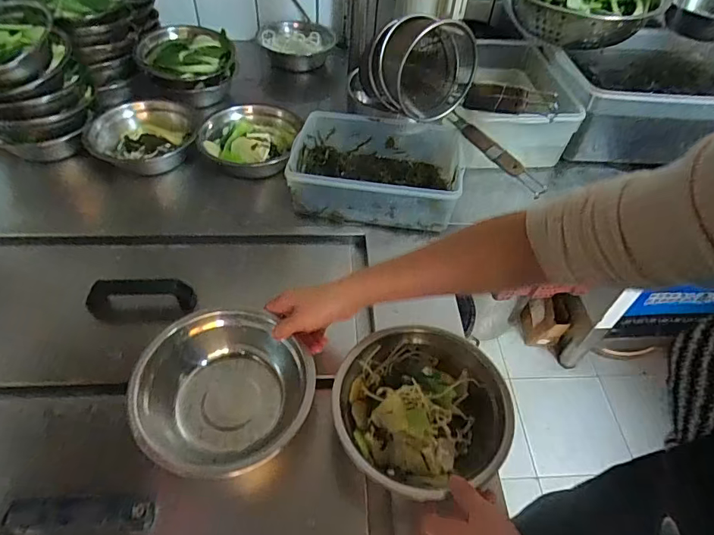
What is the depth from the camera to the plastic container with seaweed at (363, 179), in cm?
77.9
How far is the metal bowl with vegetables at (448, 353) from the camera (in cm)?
52.2
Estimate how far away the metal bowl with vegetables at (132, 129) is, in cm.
81.0
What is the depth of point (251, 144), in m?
0.798
